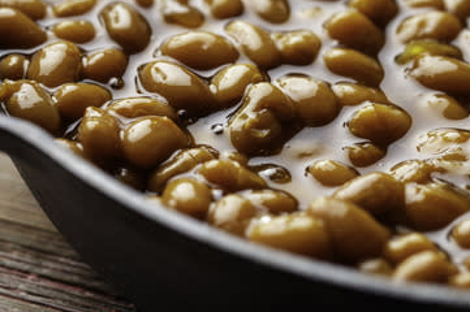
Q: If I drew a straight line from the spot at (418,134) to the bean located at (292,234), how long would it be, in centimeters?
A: 3.9
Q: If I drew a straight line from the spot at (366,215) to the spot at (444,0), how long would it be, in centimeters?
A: 6.2
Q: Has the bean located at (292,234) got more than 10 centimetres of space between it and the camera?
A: yes
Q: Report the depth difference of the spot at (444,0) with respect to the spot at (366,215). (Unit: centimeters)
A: 4.7
